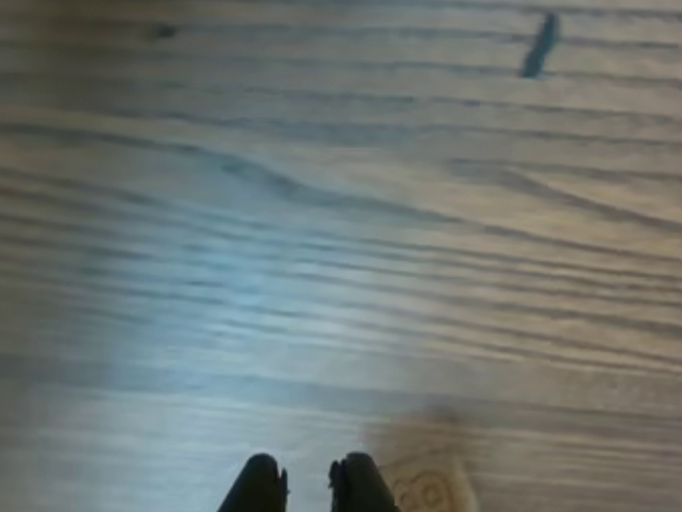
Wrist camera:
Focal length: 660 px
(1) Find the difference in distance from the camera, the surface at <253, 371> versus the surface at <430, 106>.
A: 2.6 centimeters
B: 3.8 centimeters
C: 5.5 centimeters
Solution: B: 3.8 centimeters
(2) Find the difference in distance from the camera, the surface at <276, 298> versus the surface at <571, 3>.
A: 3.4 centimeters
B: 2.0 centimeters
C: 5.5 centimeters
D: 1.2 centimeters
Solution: A: 3.4 centimeters
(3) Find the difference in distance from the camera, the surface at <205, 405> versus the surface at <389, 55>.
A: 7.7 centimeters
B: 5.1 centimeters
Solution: B: 5.1 centimeters
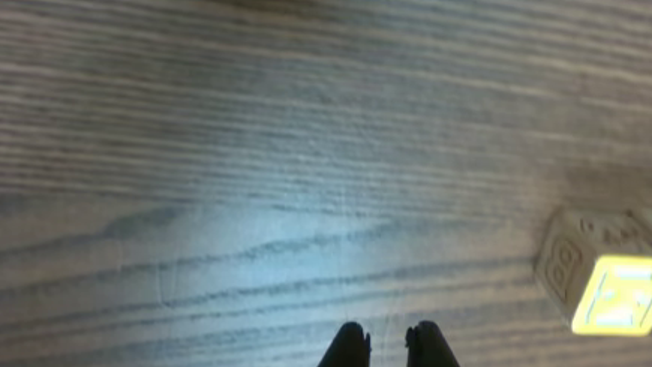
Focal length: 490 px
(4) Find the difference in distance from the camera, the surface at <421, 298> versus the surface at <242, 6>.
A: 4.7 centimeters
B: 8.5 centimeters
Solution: A: 4.7 centimeters
